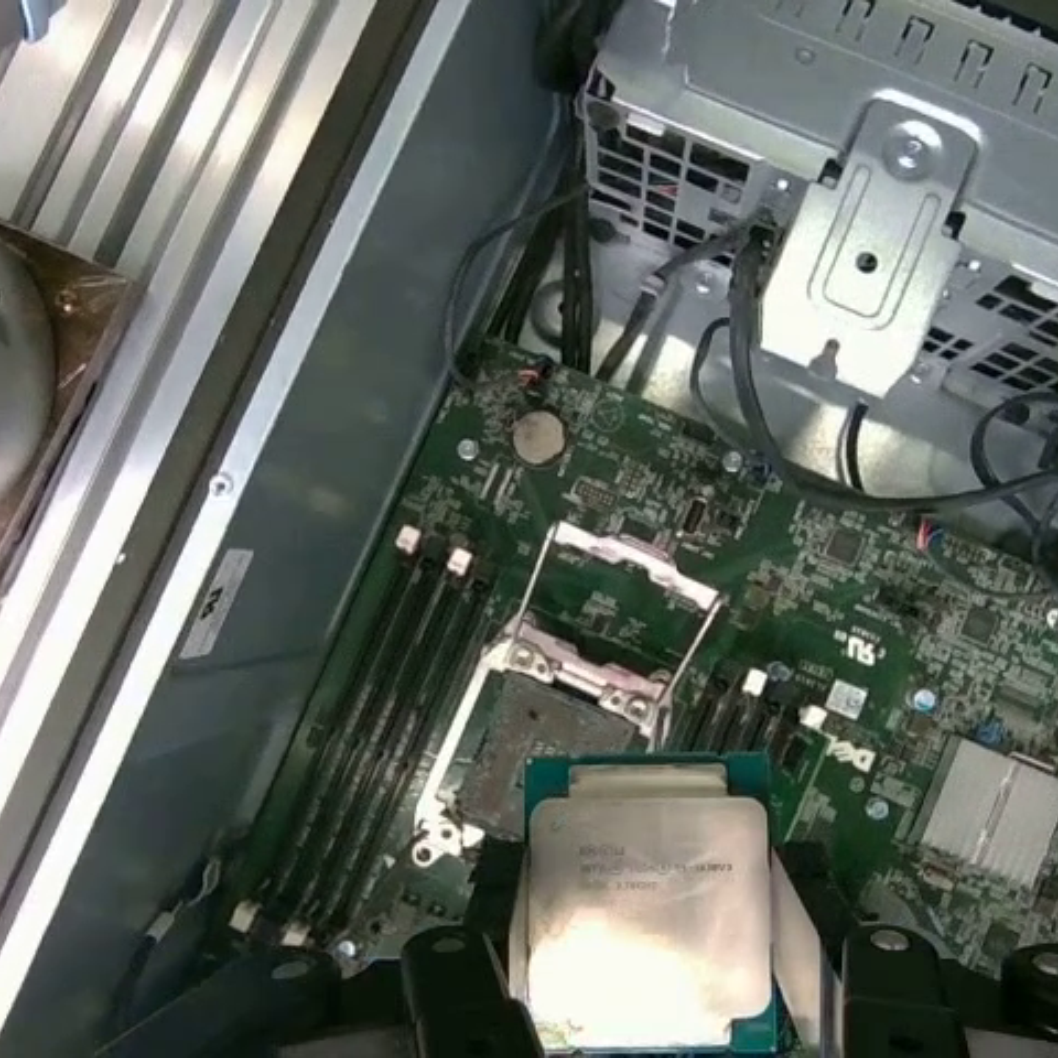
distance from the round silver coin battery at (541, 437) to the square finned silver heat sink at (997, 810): 22 centimeters
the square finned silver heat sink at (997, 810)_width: 5 centimeters
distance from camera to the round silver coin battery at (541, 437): 33 centimeters
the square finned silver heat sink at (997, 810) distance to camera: 32 centimeters
